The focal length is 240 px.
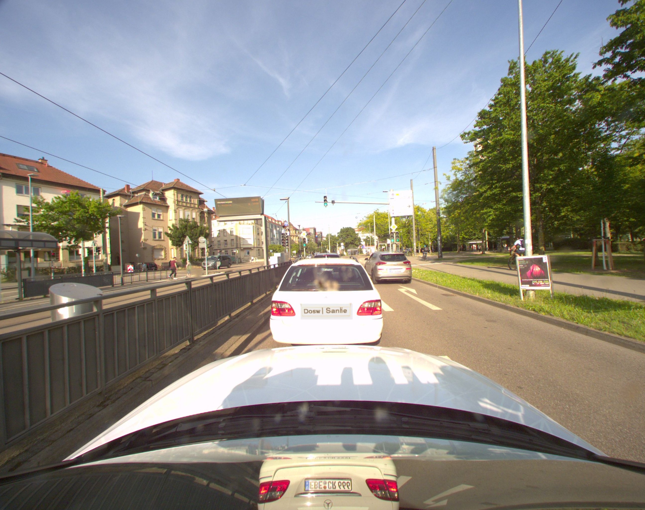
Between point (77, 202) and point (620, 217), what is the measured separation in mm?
45900

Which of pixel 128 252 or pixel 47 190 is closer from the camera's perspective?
pixel 47 190

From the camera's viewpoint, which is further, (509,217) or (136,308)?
(509,217)

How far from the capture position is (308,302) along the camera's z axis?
3381 mm

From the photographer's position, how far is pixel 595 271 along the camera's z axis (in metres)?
10.7

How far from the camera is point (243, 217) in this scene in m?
8.62

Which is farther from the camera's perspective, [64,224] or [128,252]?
[128,252]

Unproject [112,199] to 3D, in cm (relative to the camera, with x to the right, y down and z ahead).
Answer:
(-4065, -1019, 4572)

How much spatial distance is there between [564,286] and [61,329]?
14.4m

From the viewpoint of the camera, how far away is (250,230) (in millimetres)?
75450

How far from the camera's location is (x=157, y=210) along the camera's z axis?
152 feet

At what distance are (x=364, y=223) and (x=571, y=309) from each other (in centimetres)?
6486

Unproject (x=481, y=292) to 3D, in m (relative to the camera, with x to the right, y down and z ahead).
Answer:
(5.13, 1.29, 8.00)

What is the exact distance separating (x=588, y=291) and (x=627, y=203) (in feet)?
32.0

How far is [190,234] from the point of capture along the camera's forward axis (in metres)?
40.6

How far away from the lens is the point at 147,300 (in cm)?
281

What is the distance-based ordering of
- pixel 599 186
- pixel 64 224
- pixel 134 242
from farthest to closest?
pixel 134 242
pixel 64 224
pixel 599 186

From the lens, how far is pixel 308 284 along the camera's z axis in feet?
11.6

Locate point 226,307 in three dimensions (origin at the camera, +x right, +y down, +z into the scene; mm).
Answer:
(-2081, 1096, 5000)

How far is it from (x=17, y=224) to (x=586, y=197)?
55.0 metres

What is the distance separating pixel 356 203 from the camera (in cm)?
1931

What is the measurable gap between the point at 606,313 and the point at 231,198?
10102 millimetres

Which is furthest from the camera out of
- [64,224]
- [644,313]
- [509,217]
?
[64,224]
